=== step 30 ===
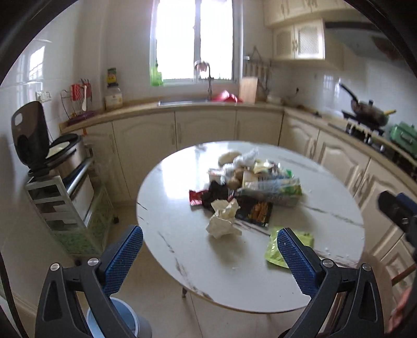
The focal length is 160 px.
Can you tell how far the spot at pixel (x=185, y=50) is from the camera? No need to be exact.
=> about 114 cm
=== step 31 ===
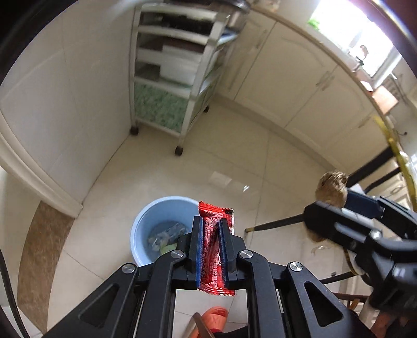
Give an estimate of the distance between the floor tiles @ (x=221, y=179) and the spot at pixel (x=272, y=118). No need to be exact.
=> about 60 cm
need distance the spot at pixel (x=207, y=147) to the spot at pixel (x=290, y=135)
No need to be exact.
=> about 63 cm
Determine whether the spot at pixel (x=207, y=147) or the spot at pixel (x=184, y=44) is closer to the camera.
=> the spot at pixel (x=184, y=44)
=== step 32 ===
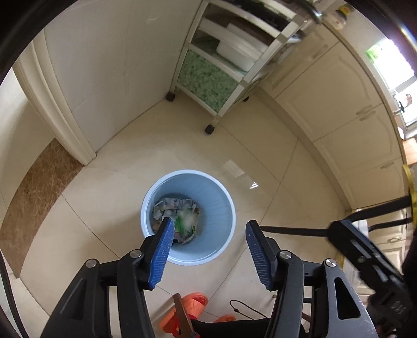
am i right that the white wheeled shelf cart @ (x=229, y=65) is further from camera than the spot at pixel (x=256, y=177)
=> no
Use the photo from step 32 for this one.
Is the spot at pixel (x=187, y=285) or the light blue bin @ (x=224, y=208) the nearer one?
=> the light blue bin @ (x=224, y=208)
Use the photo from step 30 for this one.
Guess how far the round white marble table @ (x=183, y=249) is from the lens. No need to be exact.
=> about 22 cm
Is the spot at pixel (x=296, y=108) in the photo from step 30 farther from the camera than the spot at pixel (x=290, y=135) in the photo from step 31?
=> yes
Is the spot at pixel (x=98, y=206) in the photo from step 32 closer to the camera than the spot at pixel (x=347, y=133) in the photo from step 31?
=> yes
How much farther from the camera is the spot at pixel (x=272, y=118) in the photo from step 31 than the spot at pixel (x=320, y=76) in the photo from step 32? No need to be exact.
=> 42 cm
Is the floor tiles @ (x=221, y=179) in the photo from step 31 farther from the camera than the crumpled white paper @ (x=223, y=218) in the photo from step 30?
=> yes
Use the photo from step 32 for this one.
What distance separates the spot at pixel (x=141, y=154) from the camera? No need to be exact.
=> about 66 cm
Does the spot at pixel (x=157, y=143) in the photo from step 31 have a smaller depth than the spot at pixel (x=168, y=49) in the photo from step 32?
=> no
